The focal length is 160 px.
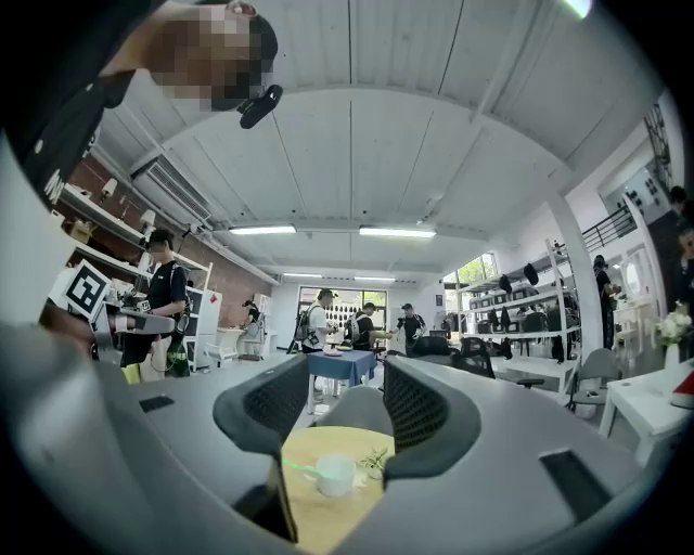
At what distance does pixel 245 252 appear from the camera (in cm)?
435.5

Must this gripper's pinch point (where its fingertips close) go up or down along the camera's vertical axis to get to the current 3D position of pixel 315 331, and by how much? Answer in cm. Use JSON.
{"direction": "down", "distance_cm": 71.8}

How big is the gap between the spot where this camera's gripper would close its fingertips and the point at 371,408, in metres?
1.031

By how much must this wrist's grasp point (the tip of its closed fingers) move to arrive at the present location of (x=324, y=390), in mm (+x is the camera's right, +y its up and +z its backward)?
(-380, -1961, -2417)

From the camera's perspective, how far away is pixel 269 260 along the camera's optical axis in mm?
4668

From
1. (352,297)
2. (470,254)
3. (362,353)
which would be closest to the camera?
(362,353)

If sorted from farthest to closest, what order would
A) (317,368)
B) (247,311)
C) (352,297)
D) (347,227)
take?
(352,297)
(247,311)
(347,227)
(317,368)

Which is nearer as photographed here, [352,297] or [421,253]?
[421,253]

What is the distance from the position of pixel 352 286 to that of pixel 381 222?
135.51 inches

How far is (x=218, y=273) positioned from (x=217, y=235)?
968 mm

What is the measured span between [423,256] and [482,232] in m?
1.545

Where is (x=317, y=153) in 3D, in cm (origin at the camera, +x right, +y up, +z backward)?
(-33.4, 138.8, -158.4)

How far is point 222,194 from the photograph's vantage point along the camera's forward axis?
214.4 cm

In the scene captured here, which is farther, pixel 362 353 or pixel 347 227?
pixel 347 227

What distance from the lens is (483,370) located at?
112.9 centimetres

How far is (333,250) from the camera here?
4.086 m

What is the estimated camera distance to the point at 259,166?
171.5cm

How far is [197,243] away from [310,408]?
3927mm

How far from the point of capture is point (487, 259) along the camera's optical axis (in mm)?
6995

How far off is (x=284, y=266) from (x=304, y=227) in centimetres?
229.6

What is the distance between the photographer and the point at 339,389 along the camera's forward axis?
2559 millimetres

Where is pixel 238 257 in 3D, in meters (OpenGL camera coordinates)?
(-2.801, 0.484, -3.762)

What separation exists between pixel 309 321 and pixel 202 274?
7.950 ft

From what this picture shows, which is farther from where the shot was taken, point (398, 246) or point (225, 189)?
point (398, 246)

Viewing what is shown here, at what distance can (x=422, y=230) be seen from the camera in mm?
2292

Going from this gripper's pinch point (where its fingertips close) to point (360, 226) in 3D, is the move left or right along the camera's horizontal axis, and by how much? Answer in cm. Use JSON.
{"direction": "right", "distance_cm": 21.2}

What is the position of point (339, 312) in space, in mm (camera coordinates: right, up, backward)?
(-248, -1320, -5817)
